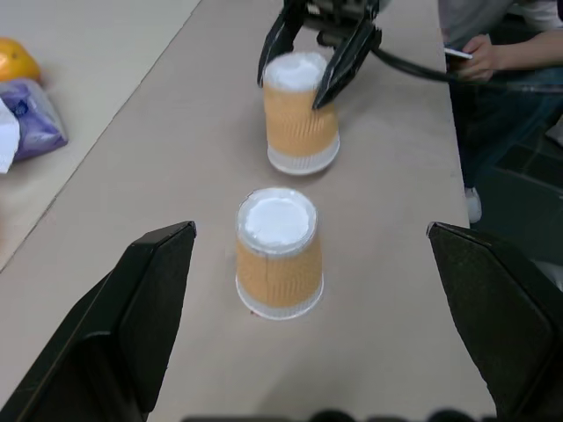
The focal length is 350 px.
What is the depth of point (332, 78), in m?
0.270
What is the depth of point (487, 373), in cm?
7.5
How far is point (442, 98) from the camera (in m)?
0.417
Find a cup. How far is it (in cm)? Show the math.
Pixel: (280, 281)
Edge pixels: (237, 254), (321, 254)
Size in pixels = 321 - 237 = 84 px
Actual size ≈ 5.6 cm
Depth = focal length × actual size / size in pixels = 350 × 5.6 / 84 = 23.3 cm
